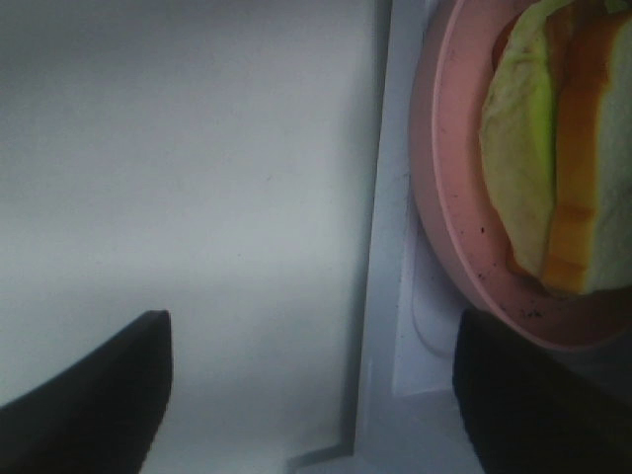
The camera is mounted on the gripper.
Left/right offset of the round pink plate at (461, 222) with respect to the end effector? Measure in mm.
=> Right: 71 millimetres
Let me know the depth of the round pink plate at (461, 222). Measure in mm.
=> 235 millimetres
